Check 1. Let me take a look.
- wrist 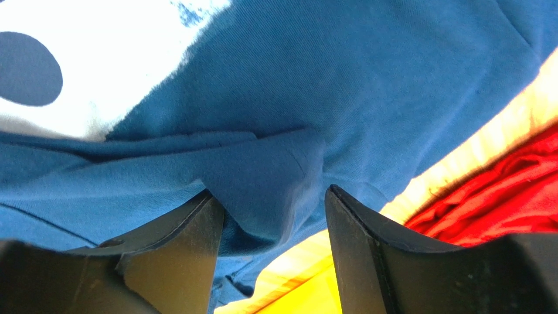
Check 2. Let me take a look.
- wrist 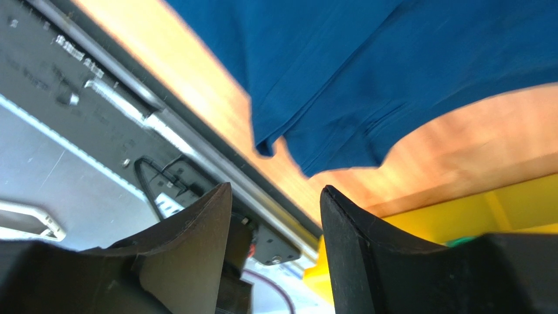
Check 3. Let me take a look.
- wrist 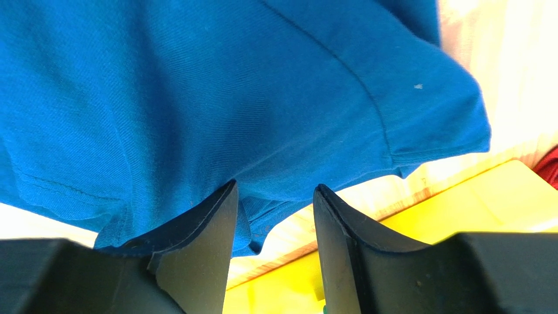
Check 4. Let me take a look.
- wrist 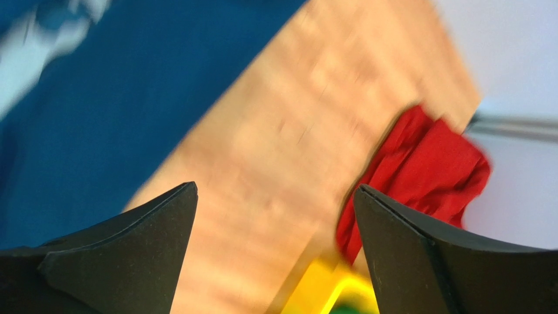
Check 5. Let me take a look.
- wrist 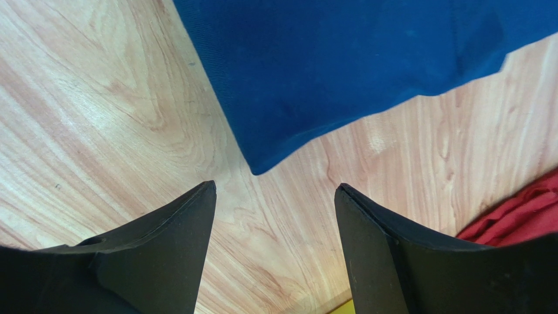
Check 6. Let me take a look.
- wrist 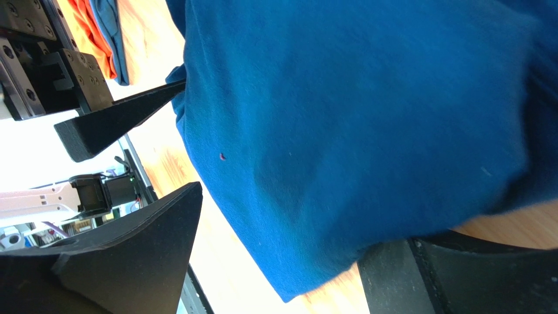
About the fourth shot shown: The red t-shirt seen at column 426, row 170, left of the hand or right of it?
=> right
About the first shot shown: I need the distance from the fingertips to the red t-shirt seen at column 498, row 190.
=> about 206 mm
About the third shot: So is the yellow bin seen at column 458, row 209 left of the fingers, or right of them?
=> right
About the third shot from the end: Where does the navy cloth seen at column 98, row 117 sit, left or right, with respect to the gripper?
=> left
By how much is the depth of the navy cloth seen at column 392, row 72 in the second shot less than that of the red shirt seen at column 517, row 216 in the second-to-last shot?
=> 158 mm
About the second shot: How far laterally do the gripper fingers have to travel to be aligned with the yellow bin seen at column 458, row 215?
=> right 157 mm
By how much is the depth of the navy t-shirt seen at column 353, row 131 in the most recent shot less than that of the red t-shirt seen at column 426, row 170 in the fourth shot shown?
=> 273 mm
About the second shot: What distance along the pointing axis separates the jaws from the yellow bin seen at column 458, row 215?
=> about 31 mm
